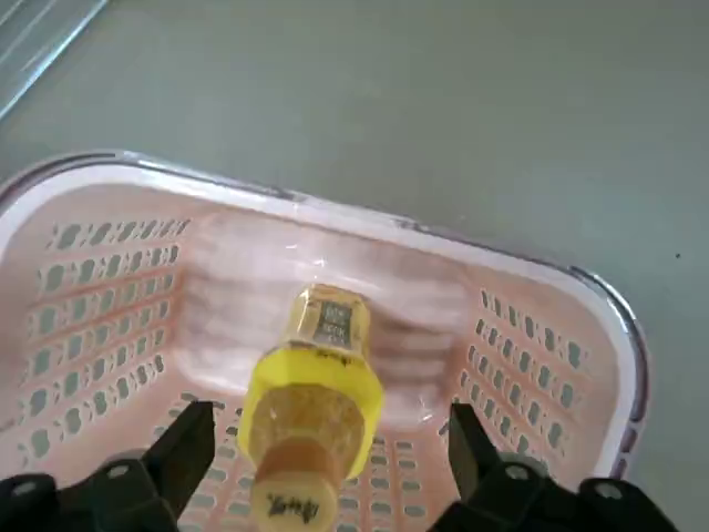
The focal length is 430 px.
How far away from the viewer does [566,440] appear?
21.5 cm

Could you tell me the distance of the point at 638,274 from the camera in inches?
14.17

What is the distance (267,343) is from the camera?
0.36 meters

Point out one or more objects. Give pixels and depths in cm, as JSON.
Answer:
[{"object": "basket", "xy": [554, 321], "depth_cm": 22.1}, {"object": "yellow drink", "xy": [310, 405], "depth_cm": 17.1}]

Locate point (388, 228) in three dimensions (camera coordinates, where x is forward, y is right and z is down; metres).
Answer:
(0.181, 0.013, -0.018)

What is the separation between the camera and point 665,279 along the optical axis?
14.22 inches

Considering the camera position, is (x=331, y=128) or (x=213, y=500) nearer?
(x=213, y=500)

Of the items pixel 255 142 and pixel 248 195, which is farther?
pixel 255 142

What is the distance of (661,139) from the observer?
1.124 feet

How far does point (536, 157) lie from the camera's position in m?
0.34

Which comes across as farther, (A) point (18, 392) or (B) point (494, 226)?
(B) point (494, 226)

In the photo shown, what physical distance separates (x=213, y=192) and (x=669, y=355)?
40.1 centimetres

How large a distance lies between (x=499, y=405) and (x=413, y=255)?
128mm

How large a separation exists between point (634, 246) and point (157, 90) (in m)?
0.40

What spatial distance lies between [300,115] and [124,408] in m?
0.24

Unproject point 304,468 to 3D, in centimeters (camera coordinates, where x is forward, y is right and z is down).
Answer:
(14.1, -1.7, 6.5)

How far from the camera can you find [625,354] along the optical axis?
0.600 ft

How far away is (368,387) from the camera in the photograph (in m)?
0.19
